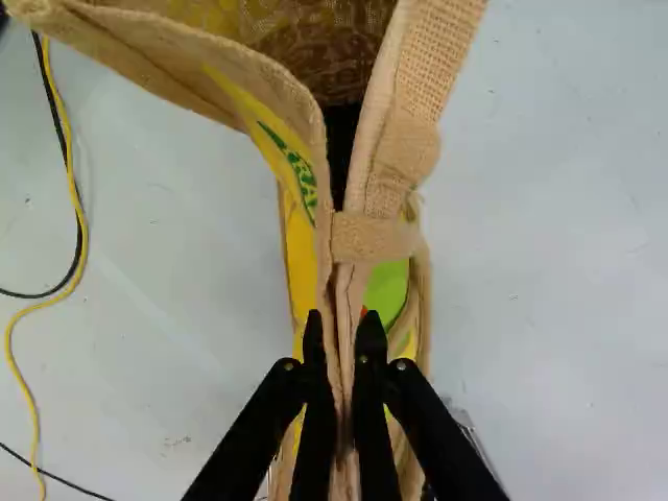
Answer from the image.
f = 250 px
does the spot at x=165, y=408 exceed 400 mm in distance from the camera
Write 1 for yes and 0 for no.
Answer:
1
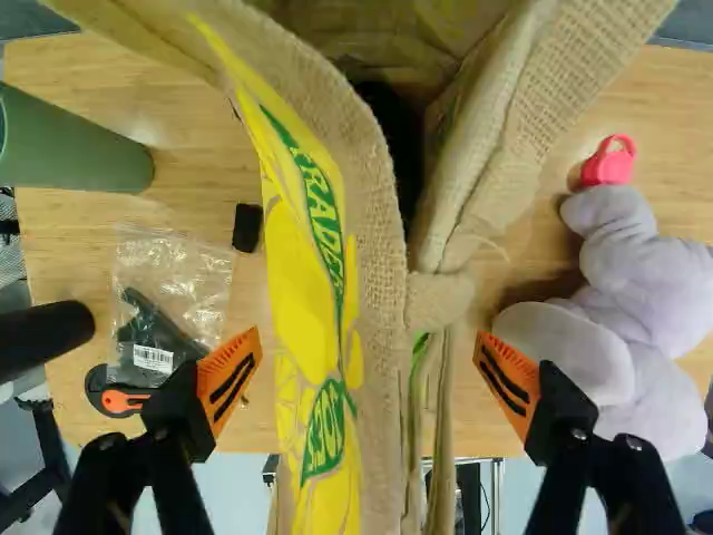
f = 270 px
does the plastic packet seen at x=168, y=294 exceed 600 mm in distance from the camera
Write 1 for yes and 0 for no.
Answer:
0
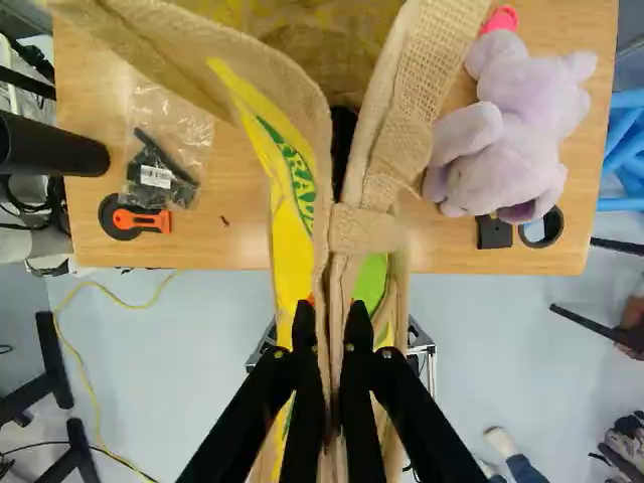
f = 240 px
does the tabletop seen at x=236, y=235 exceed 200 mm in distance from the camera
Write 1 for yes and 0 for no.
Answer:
1
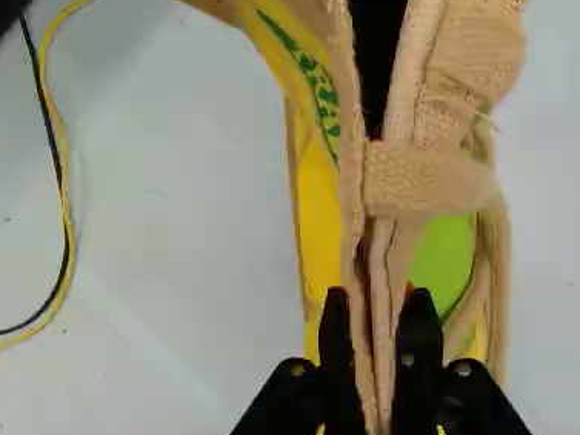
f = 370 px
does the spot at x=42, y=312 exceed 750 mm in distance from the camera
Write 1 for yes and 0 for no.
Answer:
1
